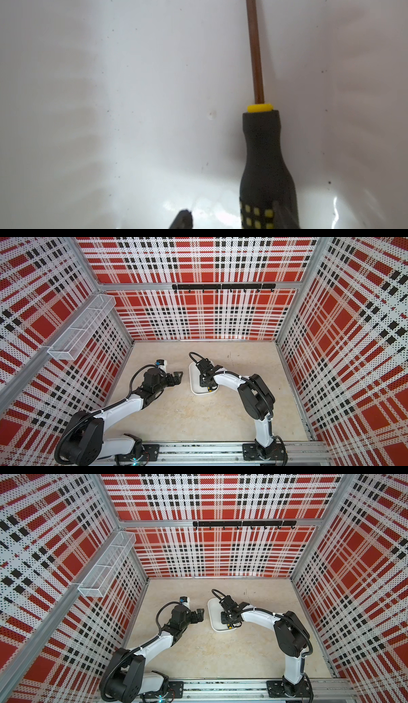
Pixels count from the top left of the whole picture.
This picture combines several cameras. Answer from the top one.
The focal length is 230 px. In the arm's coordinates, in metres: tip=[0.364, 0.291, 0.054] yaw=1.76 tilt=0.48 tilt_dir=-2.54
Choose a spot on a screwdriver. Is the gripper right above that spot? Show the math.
Screwdriver: at (258, 152)
Spot straight below the gripper: (234, 209)
Gap right in the picture ≈ 0.011 m
Gap up in the picture ≈ 0.025 m
Picture right, in the arm's axes = (cos(yaw), sin(yaw)) = (cos(1.76), sin(1.76)) = (-0.188, 0.982)
Picture up, in the arm's axes = (-sin(yaw), cos(yaw)) = (-0.982, -0.188)
Move = gap right * picture right + gap up * picture up = 0.011 * (-0.188, 0.982) + 0.025 * (-0.982, -0.188) = (-0.027, 0.006) m
Target = tip + move = (0.364, 0.291) + (-0.027, 0.006) = (0.337, 0.297) m
Distance to move = sqrt((-0.027)^2 + 0.006^2) = 0.028 m
Lined up (within 0.02 m)? 0.028 >= 0.02, so no
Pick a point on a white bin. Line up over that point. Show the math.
White bin: at (43, 76)
Spot straight below the gripper: (234, 209)
Gap right in the picture ≈ -0.088 m
Gap up in the picture ≈ 0.060 m
Picture right, in the arm's axes = (cos(yaw), sin(yaw)) = (cos(1.76), sin(1.76)) = (-0.188, 0.982)
Picture up, in the arm's axes = (-sin(yaw), cos(yaw)) = (-0.982, -0.188)
Move = gap right * picture right + gap up * picture up = -0.088 * (-0.188, 0.982) + 0.060 * (-0.982, -0.188) = (-0.042, -0.098) m
Target = tip + move = (0.364, 0.291) + (-0.042, -0.098) = (0.322, 0.193) m
Distance to move = sqrt((-0.042)^2 + (-0.098)^2) = 0.107 m
Lined up to begin with (within 0.02 m)? 0.107 >= 0.02, so no
